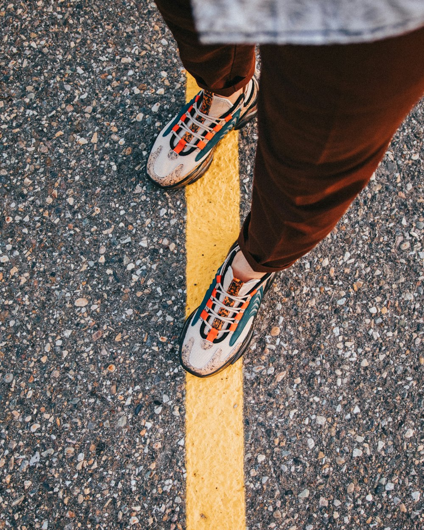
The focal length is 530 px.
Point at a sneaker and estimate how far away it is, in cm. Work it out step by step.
Location: (222, 321)
Opposite edges: (193, 374), (239, 247)
Apparent size = √((239 - 193)² + (374 - 247)²) = 135 px
Real size ≈ 24.0 cm
Depth = focal length · real size / apparent size = 530 · 24.0 / 135 = 94.2 cm
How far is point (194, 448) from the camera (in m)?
0.928
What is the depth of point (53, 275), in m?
1.011
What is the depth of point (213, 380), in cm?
96.8
